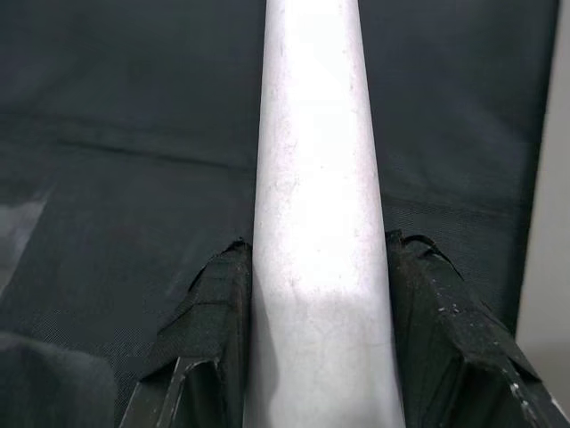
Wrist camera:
Between pixel (130, 102) and pixel (295, 32), what's closest to the camera? Answer: Pixel (295, 32).
What is the distance between the camera and pixel (530, 331)? Answer: Approximately 3.5 inches.
How much distance separates the camera from pixel (54, 150)? Answer: Approximately 5.6 inches.
How far does pixel (248, 327) lie from the point of view of this shot? Answer: Approximately 3.2 inches.
Distance of pixel (44, 149) from the lens? Answer: Approximately 5.6 inches.
what is distance of pixel (46, 306) to the camera Answer: Approximately 4.6 inches.
